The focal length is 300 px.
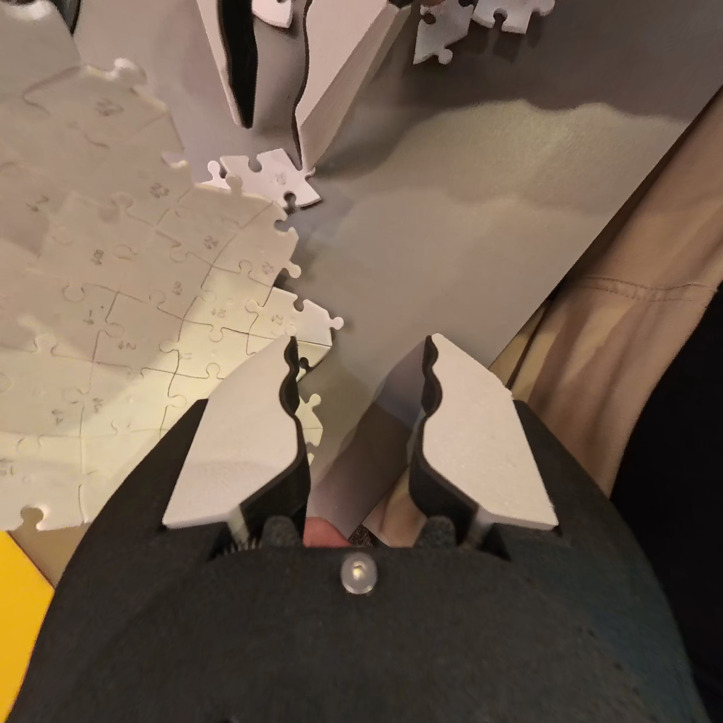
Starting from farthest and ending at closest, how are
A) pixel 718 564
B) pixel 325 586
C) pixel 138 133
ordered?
pixel 718 564 > pixel 138 133 > pixel 325 586

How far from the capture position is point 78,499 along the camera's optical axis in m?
0.10

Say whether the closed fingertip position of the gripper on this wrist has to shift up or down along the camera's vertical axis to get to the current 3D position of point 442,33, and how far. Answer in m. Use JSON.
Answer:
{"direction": "up", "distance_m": 0.126}

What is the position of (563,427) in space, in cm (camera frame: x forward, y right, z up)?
(16.1, 10.7, -3.5)

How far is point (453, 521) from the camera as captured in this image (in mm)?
67

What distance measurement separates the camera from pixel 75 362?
4.06 inches

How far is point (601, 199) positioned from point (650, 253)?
0.171ft

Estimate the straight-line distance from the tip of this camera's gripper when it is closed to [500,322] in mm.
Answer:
65

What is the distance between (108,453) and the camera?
108 mm

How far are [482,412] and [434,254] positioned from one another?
8.3 centimetres

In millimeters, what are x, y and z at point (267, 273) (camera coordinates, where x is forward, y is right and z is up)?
(132, -41, 38)

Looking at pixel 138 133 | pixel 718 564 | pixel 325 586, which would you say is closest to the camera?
pixel 325 586

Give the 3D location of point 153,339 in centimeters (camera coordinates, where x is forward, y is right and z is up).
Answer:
(12.0, -8.3, 0.9)

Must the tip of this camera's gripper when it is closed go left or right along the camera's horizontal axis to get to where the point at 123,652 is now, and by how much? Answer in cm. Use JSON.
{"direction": "left", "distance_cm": 3.2}

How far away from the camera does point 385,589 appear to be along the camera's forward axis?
0.155 ft

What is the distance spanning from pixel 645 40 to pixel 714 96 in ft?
0.14

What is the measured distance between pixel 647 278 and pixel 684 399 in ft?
0.21

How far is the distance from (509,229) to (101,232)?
0.15 m

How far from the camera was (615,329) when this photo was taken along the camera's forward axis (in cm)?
15.9

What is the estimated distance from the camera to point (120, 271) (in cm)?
10.4

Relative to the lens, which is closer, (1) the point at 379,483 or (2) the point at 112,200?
(2) the point at 112,200

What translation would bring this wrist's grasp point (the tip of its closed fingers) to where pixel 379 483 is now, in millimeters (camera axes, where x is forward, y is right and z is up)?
(10, 9, -72)

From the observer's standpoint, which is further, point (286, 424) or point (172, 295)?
point (172, 295)

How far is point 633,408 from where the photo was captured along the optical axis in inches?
5.69

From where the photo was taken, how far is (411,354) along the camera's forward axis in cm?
14.4

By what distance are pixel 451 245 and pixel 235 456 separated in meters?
0.12

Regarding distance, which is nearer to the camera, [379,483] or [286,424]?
[286,424]
